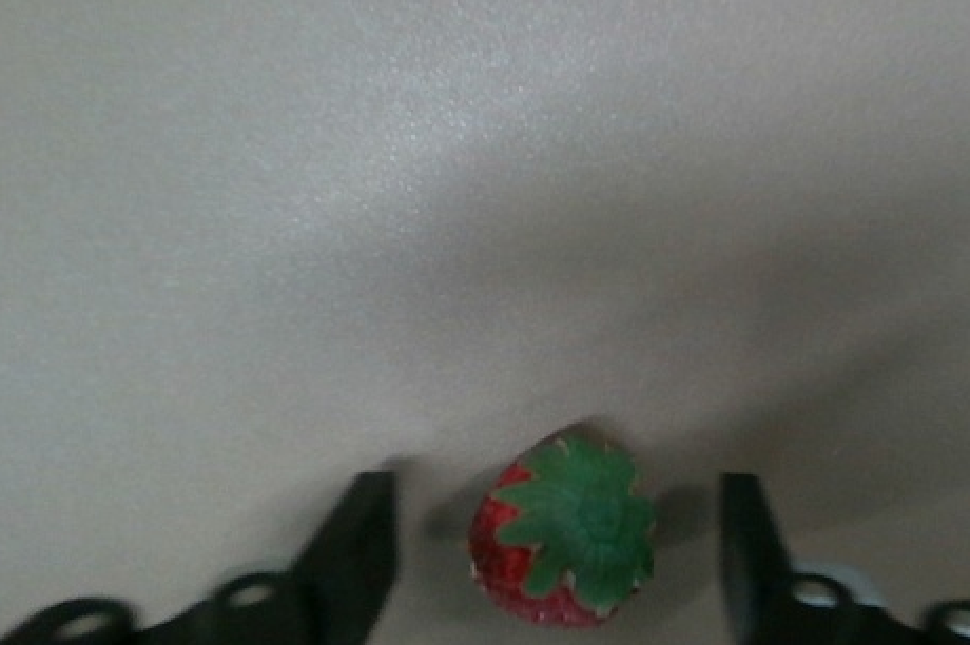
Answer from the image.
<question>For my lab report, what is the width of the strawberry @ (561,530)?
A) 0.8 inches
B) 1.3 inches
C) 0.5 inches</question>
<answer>B</answer>
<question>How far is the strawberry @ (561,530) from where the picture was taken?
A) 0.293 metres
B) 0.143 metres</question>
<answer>B</answer>
